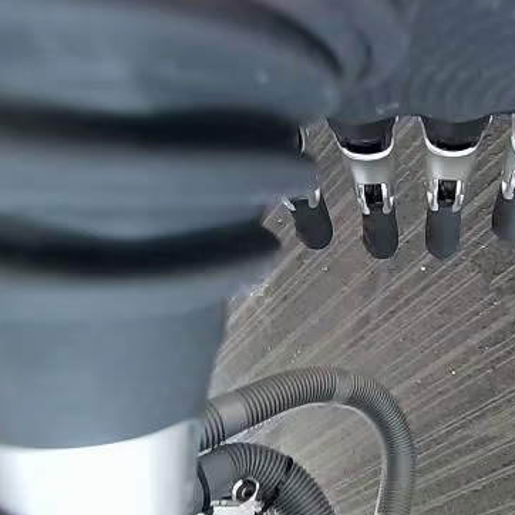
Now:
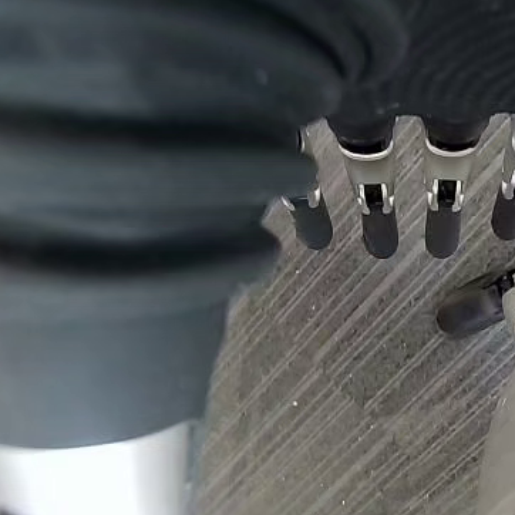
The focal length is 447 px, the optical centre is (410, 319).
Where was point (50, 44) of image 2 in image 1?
on the gripper
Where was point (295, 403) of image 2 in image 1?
[423, 268]
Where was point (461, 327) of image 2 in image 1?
out of view
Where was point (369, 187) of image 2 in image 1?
on the gripper
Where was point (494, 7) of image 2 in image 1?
on the gripper
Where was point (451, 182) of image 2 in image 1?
on the gripper
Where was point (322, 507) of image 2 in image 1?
[432, 372]
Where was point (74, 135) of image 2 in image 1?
on the gripper
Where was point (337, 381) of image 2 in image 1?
[469, 251]
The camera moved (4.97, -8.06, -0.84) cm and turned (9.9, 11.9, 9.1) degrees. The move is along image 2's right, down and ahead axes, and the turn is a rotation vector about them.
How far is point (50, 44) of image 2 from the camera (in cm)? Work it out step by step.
Same point in image 1: it moves with the camera, so can't triangulate
Estimated depth ~ 3.5 cm
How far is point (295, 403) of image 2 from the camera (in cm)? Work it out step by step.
Same point in image 1: (423, 268)
Lens distortion: small
Without the rotation = (423, 268) rotated by (-9.9, -11.9, -9.1) degrees = (327, 351)
Parallax in y = 351 - 403 = -52 px
Pixels from centre = 351 - 319 = 32 px
Depth = (focal length * move down - pixels from centre * move ahead) / parallax = (447 * (-8.06) - 32 * (-0.84)) / (-52) = (-3602.82 - (-26.88)) / (-52) = -3575.94 / (-52) = 68.8 cm
